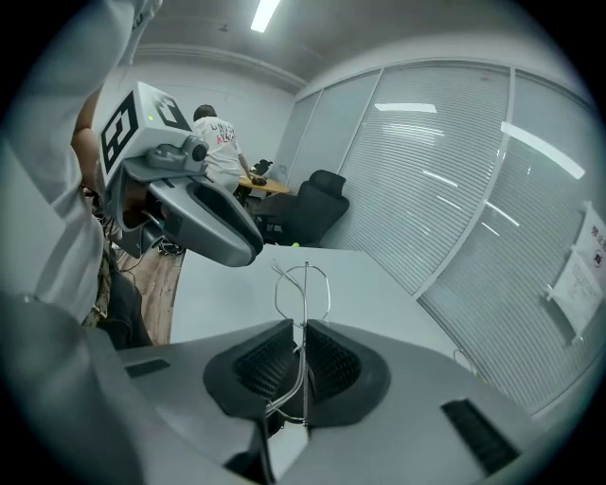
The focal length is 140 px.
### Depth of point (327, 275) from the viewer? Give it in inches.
21.5

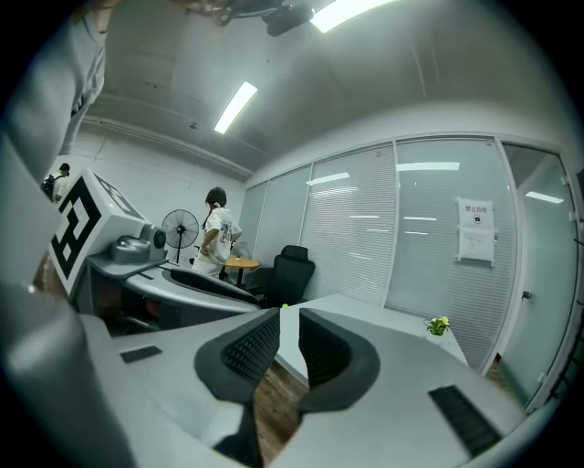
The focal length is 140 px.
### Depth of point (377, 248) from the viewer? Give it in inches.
42.8

